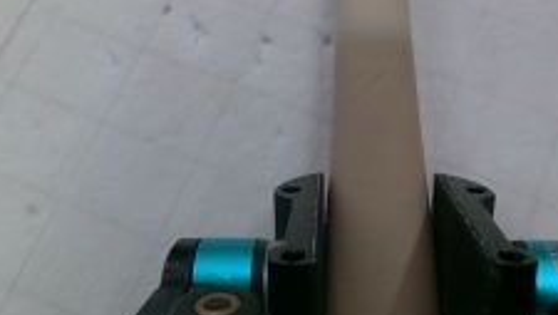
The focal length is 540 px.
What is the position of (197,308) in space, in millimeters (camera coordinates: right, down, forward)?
(-10, 19, 67)

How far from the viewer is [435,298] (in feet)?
0.276

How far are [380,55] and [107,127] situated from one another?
6.4 centimetres

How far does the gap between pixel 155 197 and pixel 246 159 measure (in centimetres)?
2.1

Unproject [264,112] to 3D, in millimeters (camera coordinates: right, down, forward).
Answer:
(-3, -10, 124)

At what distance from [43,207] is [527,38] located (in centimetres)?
11.7

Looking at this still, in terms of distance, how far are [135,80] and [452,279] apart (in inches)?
3.37

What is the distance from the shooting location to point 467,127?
0.391ft

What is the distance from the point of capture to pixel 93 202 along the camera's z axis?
0.395 ft

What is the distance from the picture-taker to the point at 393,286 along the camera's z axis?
8.3 cm

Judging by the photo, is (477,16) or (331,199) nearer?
(331,199)

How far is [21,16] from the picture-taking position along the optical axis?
13.8 centimetres

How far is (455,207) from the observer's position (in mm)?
83

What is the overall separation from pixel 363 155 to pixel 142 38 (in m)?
0.067

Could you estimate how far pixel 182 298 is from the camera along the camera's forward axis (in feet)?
0.227

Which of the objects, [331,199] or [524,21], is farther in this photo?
[524,21]

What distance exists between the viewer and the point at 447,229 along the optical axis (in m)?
0.084

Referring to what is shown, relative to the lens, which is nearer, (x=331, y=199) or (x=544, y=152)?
(x=331, y=199)

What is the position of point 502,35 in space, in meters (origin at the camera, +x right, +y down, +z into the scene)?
(0.053, -0.029, 0.126)

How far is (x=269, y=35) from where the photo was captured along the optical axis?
0.131 metres
